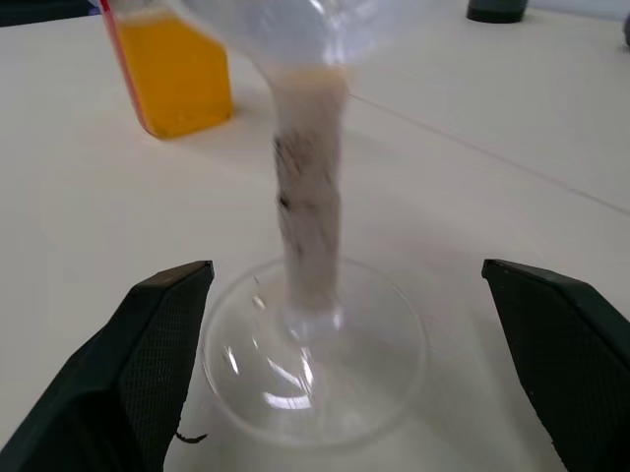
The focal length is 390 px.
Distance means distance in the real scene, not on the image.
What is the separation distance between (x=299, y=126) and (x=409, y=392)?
8.0 centimetres

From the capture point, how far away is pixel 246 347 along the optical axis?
120 mm

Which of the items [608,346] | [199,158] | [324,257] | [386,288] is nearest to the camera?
[608,346]

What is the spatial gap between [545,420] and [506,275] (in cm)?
3.1

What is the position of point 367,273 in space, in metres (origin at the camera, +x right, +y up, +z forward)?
(0.021, -0.013, 0.138)

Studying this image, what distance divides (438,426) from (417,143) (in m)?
0.166

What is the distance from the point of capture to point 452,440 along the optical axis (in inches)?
3.82

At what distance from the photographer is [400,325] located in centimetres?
12.3

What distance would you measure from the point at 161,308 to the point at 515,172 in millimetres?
194

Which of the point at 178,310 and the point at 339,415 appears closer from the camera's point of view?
the point at 178,310

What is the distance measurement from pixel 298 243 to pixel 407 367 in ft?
0.171

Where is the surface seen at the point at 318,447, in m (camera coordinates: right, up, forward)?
(0.002, -0.054, 0.098)

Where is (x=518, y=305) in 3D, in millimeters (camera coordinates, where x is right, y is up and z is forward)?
(47, -15, 86)

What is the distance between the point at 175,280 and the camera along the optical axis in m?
0.079

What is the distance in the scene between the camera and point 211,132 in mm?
242

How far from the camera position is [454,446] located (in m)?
0.096

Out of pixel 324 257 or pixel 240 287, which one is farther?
pixel 240 287

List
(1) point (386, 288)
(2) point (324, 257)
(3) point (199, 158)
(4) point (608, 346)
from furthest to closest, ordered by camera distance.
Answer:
(3) point (199, 158) > (1) point (386, 288) > (2) point (324, 257) > (4) point (608, 346)

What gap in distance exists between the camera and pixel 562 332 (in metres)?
0.071

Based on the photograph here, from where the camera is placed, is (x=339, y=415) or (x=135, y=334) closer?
(x=135, y=334)

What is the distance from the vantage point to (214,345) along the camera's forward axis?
0.395 ft

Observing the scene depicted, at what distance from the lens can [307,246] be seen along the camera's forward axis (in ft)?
0.309

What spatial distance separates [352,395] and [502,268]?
0.053 metres
